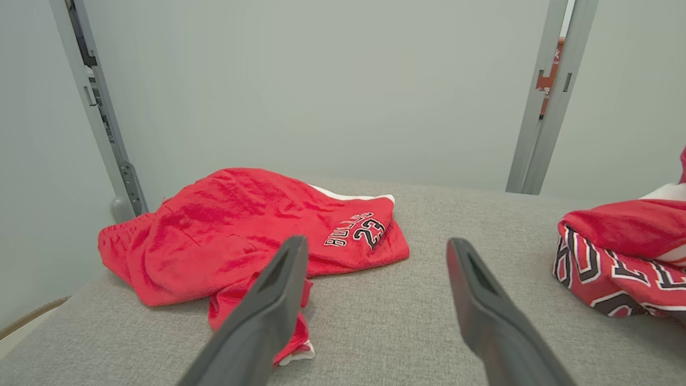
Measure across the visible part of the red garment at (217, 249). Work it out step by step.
Real span ≈ 24.9 cm
Endpoints: (128, 283), (359, 197)
Span in pixels = √((359 - 128)² + (283 - 197)²) = 246 px
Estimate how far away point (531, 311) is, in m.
0.272
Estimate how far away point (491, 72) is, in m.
0.664
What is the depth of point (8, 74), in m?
0.474
